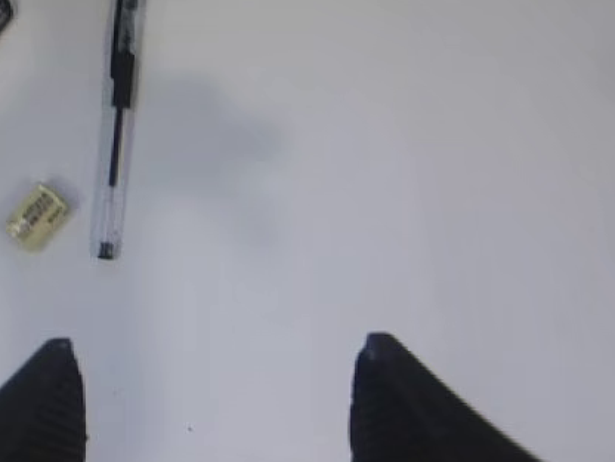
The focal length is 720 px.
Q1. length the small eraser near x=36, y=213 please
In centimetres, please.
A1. 3.4

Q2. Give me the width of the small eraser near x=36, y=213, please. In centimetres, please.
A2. 2.3

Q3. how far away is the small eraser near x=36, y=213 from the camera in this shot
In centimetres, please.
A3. 38.5

